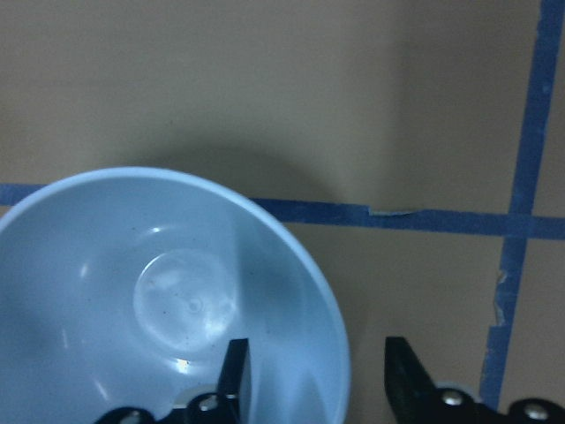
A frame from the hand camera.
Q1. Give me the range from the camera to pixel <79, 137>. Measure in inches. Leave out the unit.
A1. 6.9

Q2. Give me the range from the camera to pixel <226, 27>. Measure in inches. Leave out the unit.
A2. 6.4

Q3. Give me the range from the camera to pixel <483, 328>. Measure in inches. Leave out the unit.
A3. 7.1

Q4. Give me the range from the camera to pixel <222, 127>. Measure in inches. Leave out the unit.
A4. 6.7

